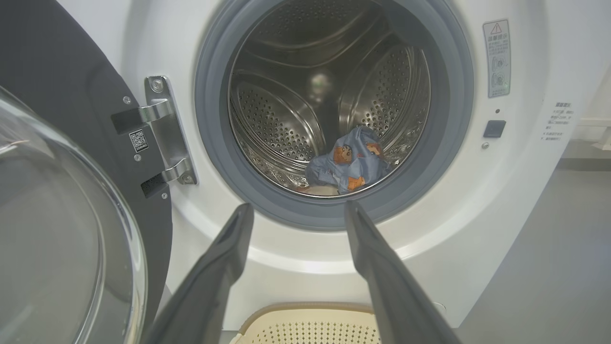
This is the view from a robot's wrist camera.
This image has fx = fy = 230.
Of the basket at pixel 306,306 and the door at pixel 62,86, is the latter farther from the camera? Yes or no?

no

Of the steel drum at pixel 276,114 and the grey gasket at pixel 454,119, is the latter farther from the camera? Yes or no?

no

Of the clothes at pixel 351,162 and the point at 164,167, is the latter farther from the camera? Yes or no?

no

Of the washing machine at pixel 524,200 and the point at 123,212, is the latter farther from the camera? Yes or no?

no

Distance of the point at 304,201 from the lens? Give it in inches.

14.7in

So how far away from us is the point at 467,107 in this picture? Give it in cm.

25.6cm

